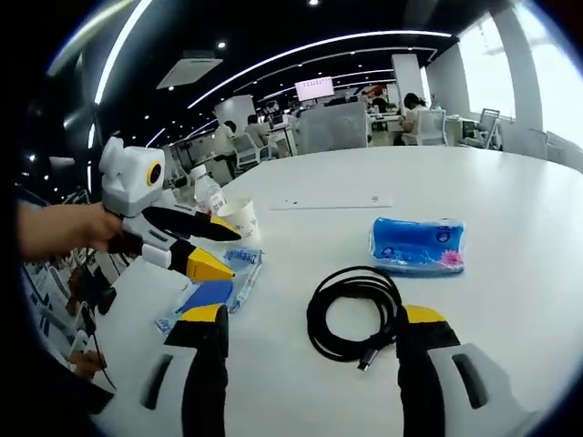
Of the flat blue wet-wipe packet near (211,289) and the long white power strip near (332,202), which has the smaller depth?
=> the flat blue wet-wipe packet
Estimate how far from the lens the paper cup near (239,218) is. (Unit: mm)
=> ~346mm
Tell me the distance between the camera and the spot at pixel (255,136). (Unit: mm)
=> ~2916mm
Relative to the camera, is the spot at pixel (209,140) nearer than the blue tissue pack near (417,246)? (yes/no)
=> no
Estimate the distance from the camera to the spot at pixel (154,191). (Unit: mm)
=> ~160mm
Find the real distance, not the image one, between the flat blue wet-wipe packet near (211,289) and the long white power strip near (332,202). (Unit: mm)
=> ~332mm
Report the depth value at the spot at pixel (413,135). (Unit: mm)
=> ~1946mm
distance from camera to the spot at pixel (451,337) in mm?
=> ~56mm
